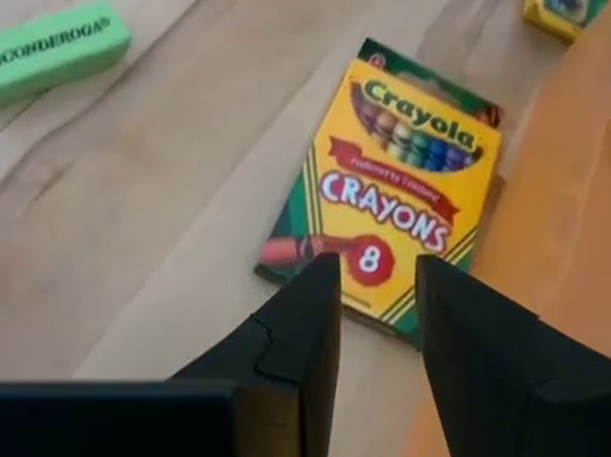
Question: After a pan to centre the green eraser that stops halfway, on which side of centre does the green eraser remain, left or right?
Answer: left

Question: Would the NumPy slice img[:, :img.shape[1] // 2] include the green eraser?
Answer: yes

